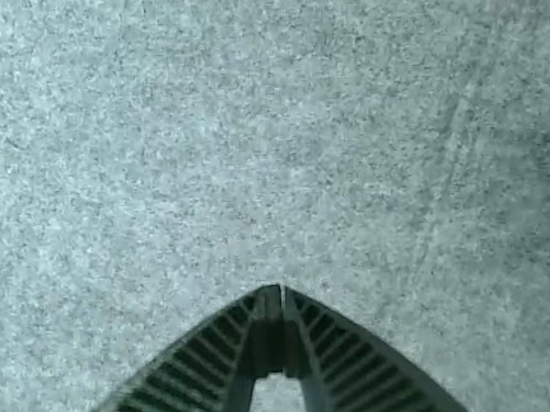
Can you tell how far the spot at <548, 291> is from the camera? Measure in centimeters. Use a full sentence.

In camera coordinates, the spot at <548, 291> has a depth of 23.3 centimeters.

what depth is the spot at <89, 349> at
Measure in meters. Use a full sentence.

Along the camera's viewing axis, the spot at <89, 349> is 0.296 meters out.

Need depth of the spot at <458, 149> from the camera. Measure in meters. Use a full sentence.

The distance between the lens and the spot at <458, 149> is 0.246 meters.

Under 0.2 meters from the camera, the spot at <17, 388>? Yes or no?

No.

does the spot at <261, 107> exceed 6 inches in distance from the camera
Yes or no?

Yes.

